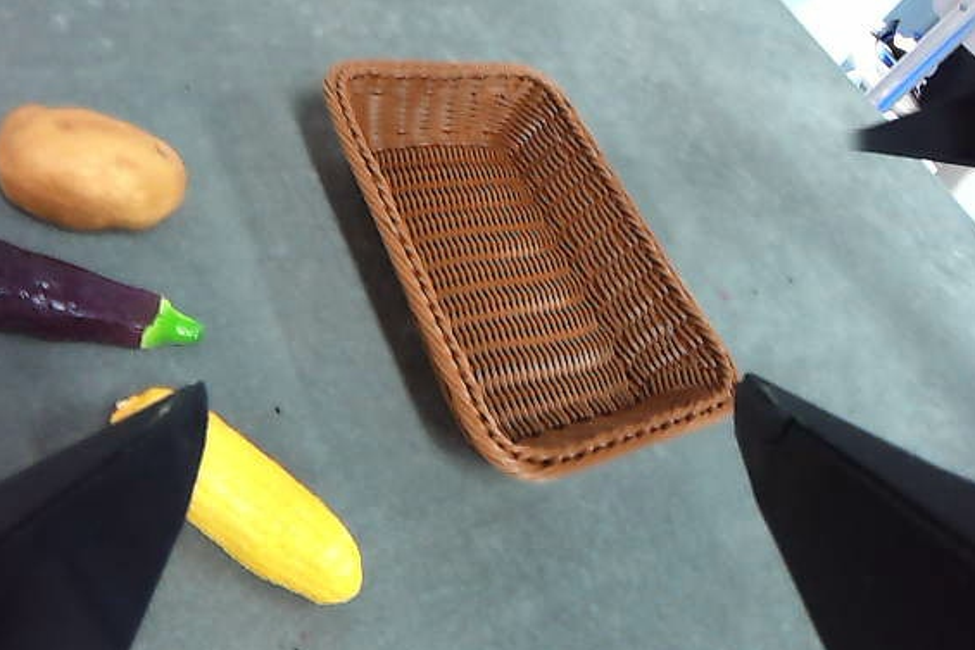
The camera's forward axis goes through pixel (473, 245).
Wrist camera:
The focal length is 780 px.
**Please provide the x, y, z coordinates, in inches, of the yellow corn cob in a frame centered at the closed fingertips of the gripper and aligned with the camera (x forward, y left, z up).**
(8.3, 3.8, -3.4)

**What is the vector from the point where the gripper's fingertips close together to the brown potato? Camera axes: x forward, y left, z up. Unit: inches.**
(10.4, 7.8, 2.6)

